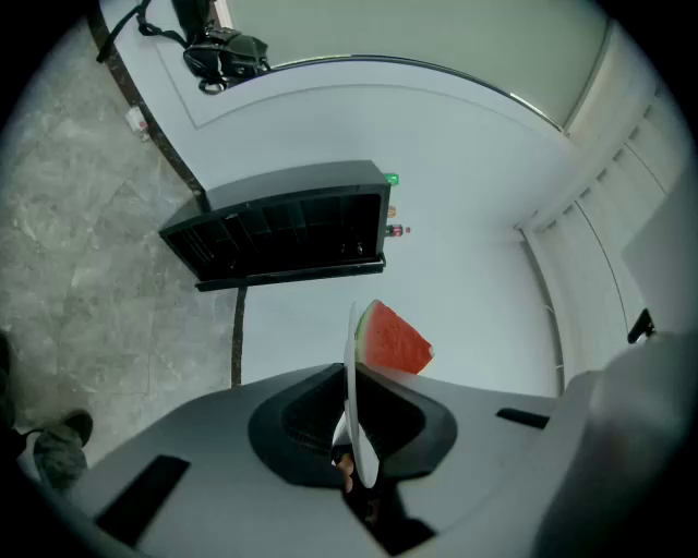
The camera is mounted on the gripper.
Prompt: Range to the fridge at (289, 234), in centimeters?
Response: about 94.5cm

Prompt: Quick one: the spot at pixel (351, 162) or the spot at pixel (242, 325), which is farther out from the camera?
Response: the spot at pixel (242, 325)

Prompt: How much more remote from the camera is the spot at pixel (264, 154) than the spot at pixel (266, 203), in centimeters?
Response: about 10.9cm

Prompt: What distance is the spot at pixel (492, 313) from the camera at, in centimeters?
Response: about 101.4cm

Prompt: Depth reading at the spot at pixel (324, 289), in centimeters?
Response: about 116.2cm

